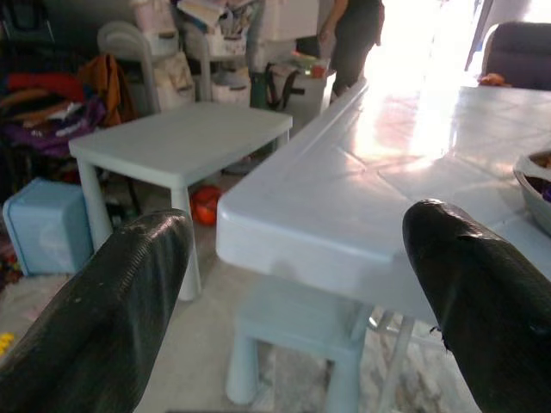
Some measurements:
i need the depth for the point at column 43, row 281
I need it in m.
1.186 metres
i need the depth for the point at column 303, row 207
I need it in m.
0.270 metres
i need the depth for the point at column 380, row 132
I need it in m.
0.472 metres
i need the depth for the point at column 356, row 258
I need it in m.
0.230 metres
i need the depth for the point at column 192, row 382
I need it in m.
0.917 metres
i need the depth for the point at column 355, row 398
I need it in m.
0.761 metres
